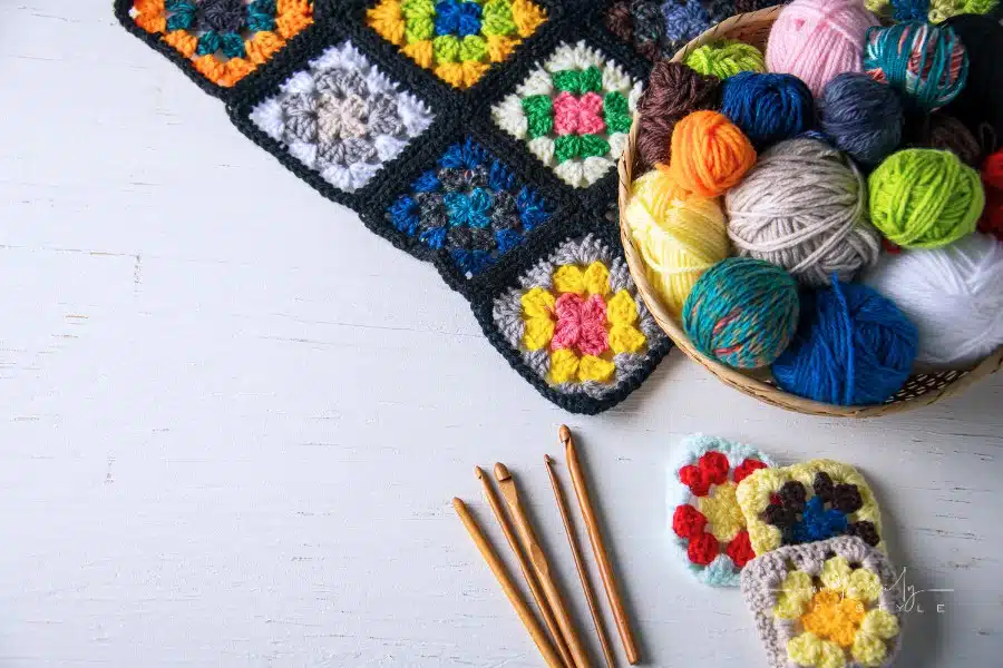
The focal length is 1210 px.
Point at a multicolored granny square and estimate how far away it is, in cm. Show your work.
Pixel: (342, 117)
Edge pixels: (253, 108), (427, 126)
Size in the image = √((427 - 253)² + (126 - 108)²) = 175 px
True size ≈ 11.6 cm
Depth = focal length × true size / size in the image = 1210 × 11.6 / 175 = 80.2 cm
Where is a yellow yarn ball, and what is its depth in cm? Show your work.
Pixel: (675, 235)
Edge pixels: (655, 169), (681, 310)
Size in the image = √((681 - 655)² + (310 - 169)²) = 143 px
True size ≈ 8.1 cm
Depth = focal length × true size / size in the image = 1210 × 8.1 / 143 = 68.5 cm
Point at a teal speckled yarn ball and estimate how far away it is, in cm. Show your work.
Pixel: (742, 312)
Edge pixels: (687, 333), (797, 292)
Size in the image = √((797 - 687)² + (333 - 292)²) = 117 px
True size ≈ 6.3 cm
Depth = focal length × true size / size in the image = 1210 × 6.3 / 117 = 65.2 cm
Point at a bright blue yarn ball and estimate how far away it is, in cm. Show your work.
Pixel: (848, 347)
Edge pixels: (773, 374), (914, 325)
Size in the image = √((914 - 773)² + (374 - 325)²) = 149 px
True size ≈ 8.0 cm
Depth = focal length × true size / size in the image = 1210 × 8.0 / 149 = 65.0 cm
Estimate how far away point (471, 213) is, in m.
0.782
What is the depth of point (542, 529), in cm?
73.2
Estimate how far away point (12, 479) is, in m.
0.736
